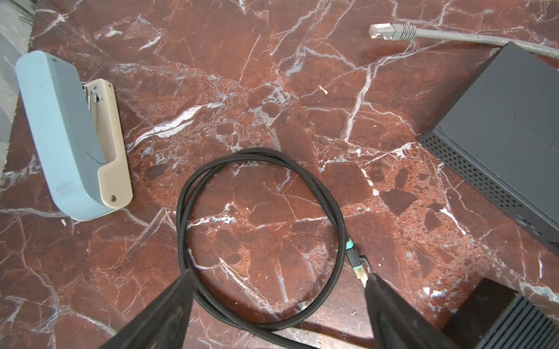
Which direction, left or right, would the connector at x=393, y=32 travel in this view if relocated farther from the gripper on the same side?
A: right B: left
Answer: A
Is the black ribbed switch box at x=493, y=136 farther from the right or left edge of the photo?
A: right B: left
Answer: B
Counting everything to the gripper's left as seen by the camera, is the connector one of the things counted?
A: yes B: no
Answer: B
